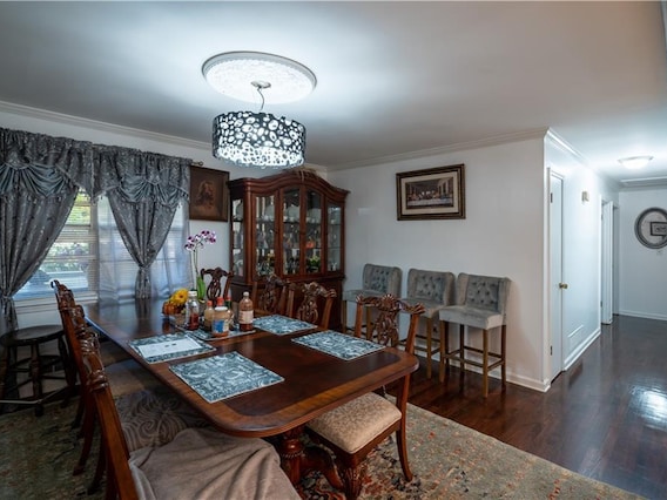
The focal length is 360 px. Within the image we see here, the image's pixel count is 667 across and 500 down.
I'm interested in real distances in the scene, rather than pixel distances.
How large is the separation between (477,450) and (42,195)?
12.0 feet

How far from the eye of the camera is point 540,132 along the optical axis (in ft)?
10.1

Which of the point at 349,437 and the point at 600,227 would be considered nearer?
the point at 349,437

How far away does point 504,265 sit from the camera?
3.41 metres

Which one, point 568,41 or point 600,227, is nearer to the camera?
point 568,41

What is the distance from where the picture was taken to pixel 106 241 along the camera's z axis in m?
3.23

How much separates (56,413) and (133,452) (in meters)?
1.84

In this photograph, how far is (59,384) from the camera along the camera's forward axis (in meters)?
3.03

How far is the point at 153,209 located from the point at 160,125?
2.56 feet

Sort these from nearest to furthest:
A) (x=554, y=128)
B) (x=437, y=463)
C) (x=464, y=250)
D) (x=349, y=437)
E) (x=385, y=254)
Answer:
1. (x=349, y=437)
2. (x=437, y=463)
3. (x=554, y=128)
4. (x=464, y=250)
5. (x=385, y=254)

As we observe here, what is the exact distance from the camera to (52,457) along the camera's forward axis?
7.20 ft

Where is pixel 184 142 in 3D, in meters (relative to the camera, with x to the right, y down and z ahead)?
(-1.52, -1.10, 3.67)

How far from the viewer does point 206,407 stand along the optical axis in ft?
4.17

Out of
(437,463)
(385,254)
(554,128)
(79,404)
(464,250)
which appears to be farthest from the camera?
(385,254)

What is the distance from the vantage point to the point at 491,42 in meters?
1.77

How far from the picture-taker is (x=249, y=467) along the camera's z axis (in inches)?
51.2

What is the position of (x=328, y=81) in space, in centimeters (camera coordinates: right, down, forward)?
(-3, -105, 223)

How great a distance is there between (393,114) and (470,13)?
50.1 inches

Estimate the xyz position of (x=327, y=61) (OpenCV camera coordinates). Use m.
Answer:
(-0.04, -1.04, 1.98)

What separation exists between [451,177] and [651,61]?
1.91m

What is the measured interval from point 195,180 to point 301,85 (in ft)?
6.91

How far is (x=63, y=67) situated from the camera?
83.4 inches

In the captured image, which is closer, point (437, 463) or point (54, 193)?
point (437, 463)
